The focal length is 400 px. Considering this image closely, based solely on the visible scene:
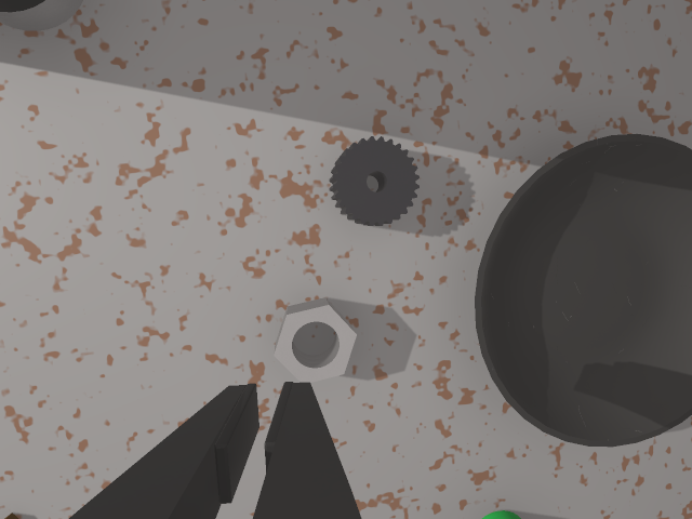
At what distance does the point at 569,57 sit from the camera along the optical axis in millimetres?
193

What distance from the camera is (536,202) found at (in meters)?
0.18

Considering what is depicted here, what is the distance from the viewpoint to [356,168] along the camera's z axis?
0.17 meters

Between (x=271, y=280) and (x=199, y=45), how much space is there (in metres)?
0.11

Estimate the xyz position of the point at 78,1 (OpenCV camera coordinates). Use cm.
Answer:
(-10.8, -10.4, 16.0)

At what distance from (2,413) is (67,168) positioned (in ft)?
0.36

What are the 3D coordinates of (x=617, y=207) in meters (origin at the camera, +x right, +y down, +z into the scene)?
(0.136, -0.026, 0.199)

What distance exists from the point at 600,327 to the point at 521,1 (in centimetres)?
16.5

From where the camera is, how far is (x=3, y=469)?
176 mm

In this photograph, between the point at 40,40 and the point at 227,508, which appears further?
the point at 227,508

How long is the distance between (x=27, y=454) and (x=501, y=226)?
0.23 m

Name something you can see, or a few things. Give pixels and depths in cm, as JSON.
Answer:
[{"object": "gear", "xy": [387, 176], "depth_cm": 16.9}, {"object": "nut", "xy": [320, 361], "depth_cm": 18.0}, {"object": "bowl", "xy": [594, 293], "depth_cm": 20.3}]

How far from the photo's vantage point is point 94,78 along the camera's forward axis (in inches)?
6.53

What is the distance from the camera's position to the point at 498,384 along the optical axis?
0.18 meters

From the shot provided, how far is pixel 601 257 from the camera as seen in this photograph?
20.1 centimetres

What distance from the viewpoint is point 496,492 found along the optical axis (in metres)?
0.21

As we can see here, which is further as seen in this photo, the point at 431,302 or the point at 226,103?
the point at 431,302
